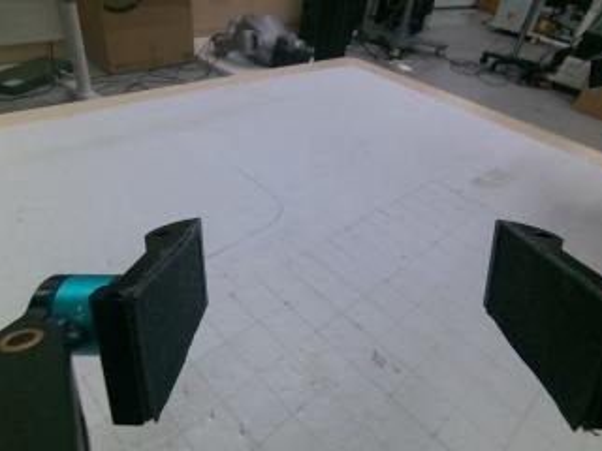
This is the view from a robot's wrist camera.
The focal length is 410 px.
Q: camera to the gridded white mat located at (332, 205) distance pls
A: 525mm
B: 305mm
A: B
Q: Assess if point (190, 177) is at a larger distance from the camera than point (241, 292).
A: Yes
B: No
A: A
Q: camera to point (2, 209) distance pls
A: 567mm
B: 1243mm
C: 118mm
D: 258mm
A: D
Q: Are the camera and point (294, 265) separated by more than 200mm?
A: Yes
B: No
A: A
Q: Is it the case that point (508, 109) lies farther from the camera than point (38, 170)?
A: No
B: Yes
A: B
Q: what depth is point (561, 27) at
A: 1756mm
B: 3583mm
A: B
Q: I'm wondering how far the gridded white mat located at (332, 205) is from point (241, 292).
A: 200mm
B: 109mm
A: B
